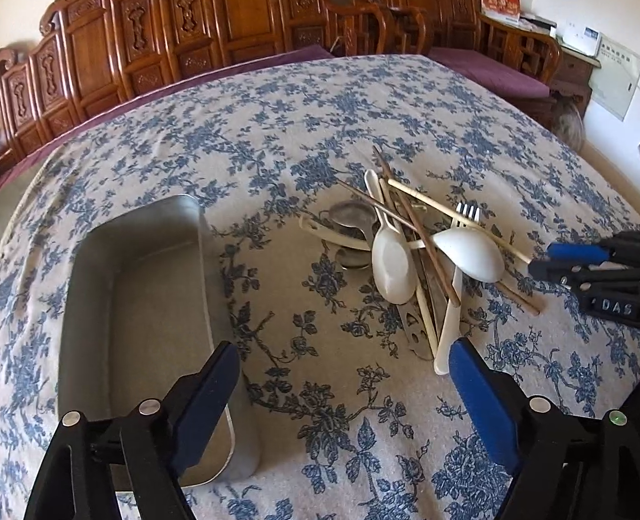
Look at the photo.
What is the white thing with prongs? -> It is a fork lying among the other utensils.
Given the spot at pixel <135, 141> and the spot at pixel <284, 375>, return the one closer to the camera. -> Measured from the camera, the closer of the spot at pixel <135, 141> and the spot at pixel <284, 375> is the spot at pixel <284, 375>.
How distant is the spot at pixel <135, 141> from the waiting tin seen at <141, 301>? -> The waiting tin seen at <141, 301> and the spot at pixel <135, 141> sit about 35.6 centimeters from each other.
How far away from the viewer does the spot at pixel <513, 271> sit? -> From the viewpoint of this photo, the spot at pixel <513, 271> is 22.4 centimeters away.
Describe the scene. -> A table covered with a blue and white floral cloth holds an empty metal tray and a pile of spoons, chopsticks and a fork. Black and blue gripper fingers reach in from the edges. Carved wooden seating with purple cushions stands behind the table.
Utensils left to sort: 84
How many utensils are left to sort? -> There are 84 utensils left to sort.
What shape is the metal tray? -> Rectangular
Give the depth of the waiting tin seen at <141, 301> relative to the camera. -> From where the picture was taken, the waiting tin seen at <141, 301> is about 23.0 centimeters away.
